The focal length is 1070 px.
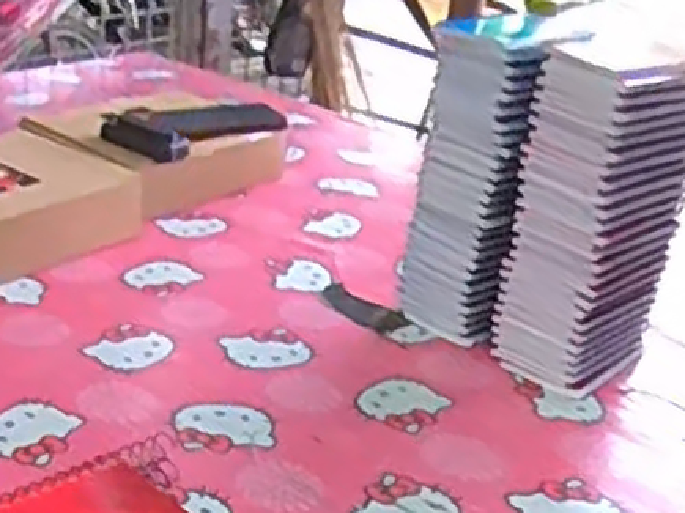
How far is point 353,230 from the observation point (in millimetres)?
1267

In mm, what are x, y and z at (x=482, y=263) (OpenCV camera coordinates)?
(126, 8, 977)

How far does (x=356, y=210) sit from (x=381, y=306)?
0.900 ft

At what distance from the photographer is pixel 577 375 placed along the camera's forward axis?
0.955m

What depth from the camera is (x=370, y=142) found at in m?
1.569

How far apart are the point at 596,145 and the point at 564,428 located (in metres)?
0.234

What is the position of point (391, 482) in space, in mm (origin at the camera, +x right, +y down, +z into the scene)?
(36, 171, 793)

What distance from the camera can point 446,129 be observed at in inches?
38.64

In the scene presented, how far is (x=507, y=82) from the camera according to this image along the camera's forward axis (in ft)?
3.012

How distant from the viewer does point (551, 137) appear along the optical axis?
0.909 meters

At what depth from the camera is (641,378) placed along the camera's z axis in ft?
3.327

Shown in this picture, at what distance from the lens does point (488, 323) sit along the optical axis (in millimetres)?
993

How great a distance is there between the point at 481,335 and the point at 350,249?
24.7cm

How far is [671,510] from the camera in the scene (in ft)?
2.651

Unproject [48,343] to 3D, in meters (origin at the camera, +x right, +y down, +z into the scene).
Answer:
(-0.267, 0.080, 0.946)

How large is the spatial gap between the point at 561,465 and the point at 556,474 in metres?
0.016
